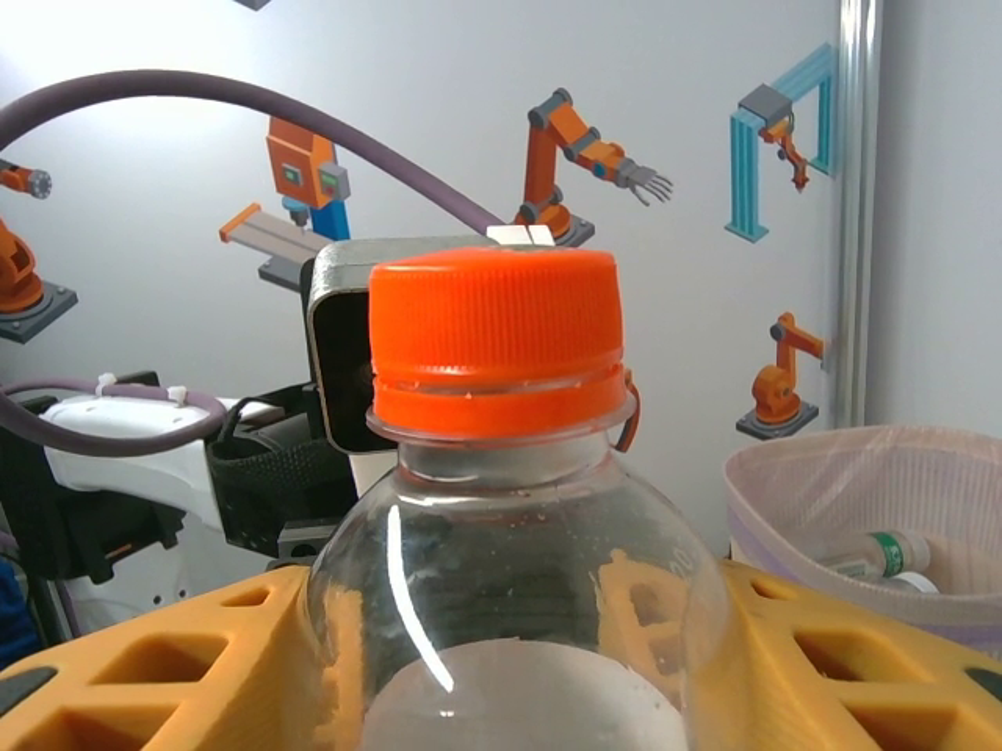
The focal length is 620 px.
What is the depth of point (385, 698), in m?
0.062
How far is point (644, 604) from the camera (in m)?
0.068
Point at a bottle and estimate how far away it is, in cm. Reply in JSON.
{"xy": [498, 595], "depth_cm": 6.5}
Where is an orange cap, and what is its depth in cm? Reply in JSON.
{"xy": [498, 340], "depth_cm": 6.8}
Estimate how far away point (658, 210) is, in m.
0.751
